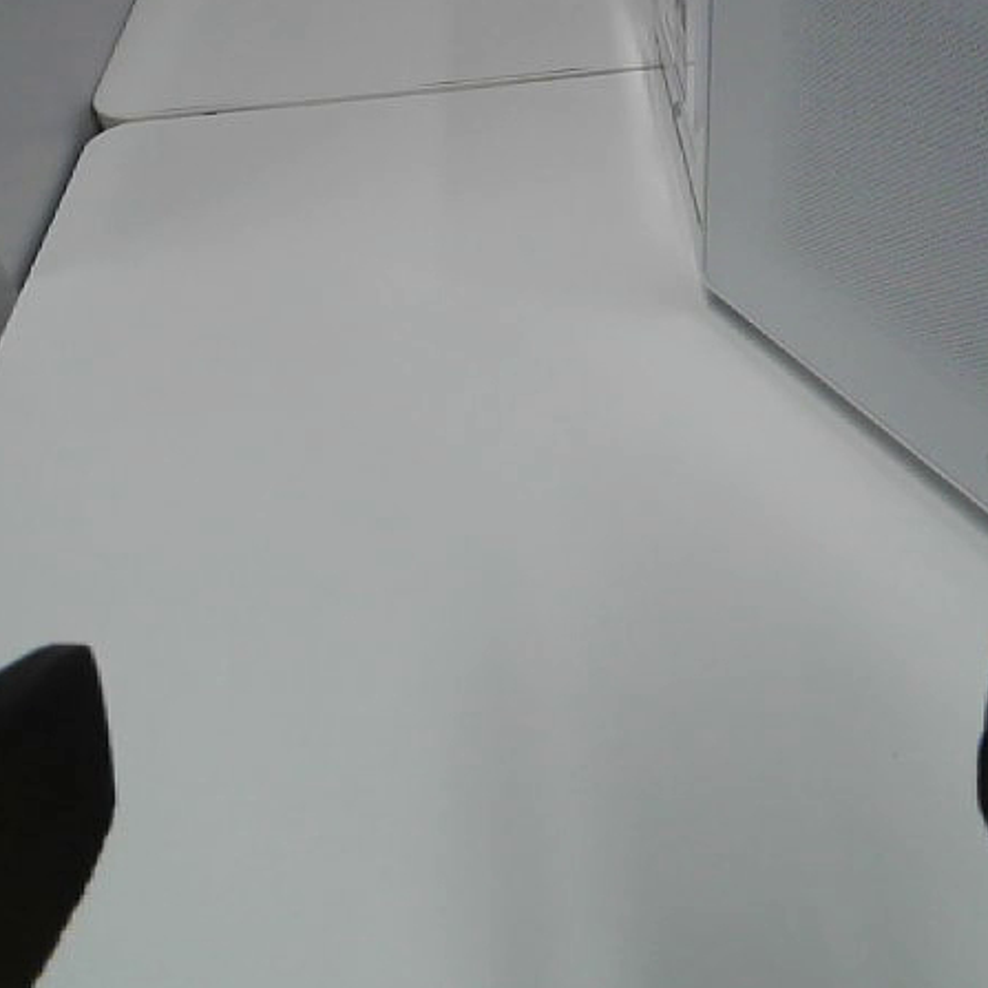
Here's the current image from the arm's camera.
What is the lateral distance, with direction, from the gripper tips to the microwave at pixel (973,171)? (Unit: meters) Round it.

right: 0.14

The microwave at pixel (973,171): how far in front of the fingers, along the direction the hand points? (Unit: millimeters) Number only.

256

